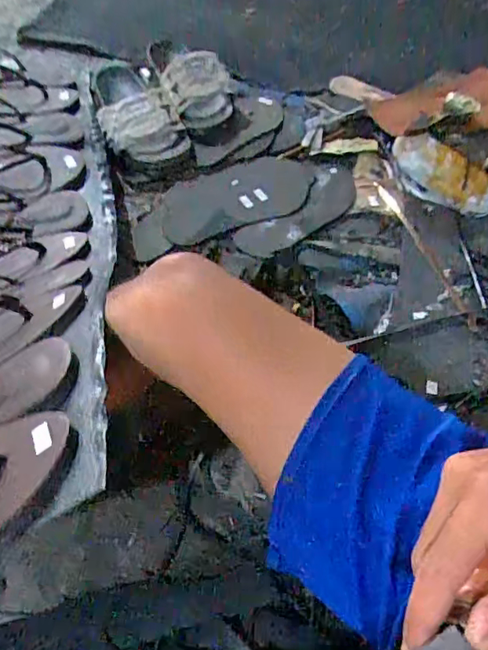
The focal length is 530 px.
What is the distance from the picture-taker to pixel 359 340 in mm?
672

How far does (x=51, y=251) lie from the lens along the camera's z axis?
614 mm

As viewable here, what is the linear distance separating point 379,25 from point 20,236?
592mm

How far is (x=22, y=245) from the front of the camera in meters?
0.609

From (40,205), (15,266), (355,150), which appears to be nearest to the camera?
(15,266)

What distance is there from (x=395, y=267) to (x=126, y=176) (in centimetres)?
40.5

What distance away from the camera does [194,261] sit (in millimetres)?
444

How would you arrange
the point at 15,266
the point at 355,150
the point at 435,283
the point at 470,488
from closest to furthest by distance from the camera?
the point at 470,488
the point at 15,266
the point at 435,283
the point at 355,150

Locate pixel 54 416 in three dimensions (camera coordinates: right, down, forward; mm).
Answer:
(-130, 63, 355)

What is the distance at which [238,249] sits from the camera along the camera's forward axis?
74.5 cm

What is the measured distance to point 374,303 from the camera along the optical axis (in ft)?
2.342

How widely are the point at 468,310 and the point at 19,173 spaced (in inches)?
23.66

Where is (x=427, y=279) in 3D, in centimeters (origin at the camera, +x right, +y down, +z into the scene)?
(25.2, -5.9, 75.1)

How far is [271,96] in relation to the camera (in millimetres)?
968

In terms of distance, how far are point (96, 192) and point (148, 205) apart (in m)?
0.095

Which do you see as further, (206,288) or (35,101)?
(35,101)

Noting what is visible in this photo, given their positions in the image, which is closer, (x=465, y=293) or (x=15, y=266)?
(x=15, y=266)

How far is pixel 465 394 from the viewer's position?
64.6 cm

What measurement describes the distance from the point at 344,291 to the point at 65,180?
39.3 centimetres

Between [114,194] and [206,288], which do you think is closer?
[206,288]

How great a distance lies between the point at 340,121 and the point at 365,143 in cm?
5.4

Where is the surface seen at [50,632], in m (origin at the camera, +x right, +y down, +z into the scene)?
(-0.178, 0.283, 0.450)

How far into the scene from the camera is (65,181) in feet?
2.327
